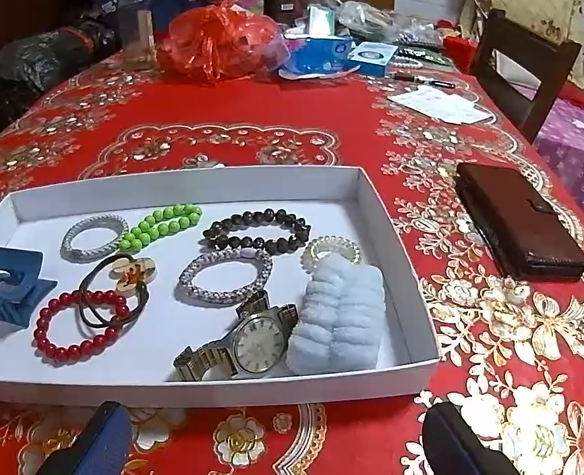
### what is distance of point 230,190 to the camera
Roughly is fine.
Roughly 14 inches.

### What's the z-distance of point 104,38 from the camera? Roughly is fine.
40 inches, roughly.

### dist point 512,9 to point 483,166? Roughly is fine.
About 103 inches, straight-line.

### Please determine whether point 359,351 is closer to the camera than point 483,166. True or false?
True

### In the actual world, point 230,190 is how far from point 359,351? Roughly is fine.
My estimate is 8 inches.

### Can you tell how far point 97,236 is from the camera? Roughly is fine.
Point 97,236 sits about 13 inches away.

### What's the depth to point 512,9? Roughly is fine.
Its depth is about 86 inches.

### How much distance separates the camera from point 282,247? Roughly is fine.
12 inches.

